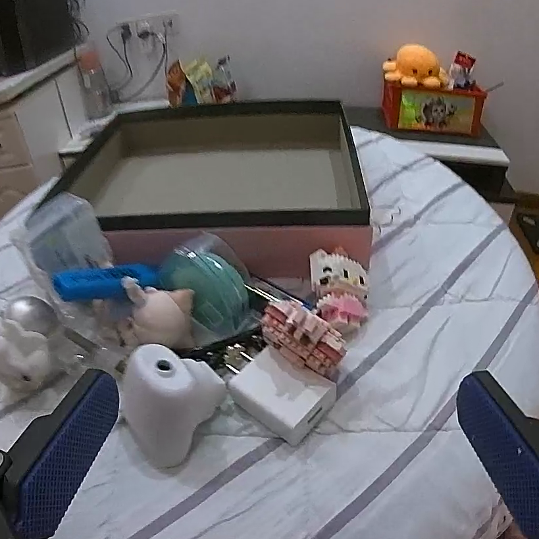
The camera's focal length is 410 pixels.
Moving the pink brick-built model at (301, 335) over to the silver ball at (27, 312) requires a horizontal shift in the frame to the left.
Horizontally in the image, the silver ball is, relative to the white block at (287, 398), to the left.
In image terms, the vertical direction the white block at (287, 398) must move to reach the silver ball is up.
